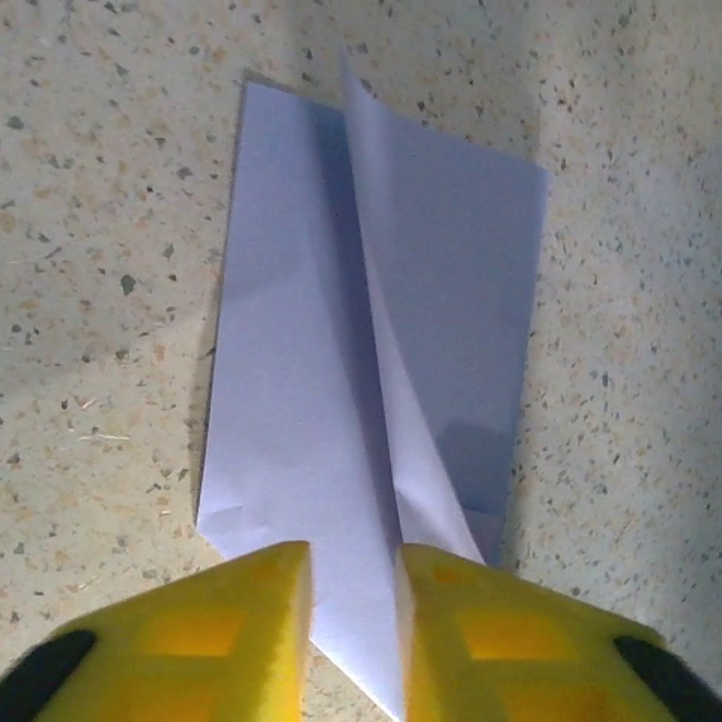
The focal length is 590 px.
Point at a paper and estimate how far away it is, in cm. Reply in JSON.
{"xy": [376, 292], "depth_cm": 15.9}
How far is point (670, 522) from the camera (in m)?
0.222
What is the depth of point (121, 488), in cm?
13.5
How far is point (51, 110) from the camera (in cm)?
12.2
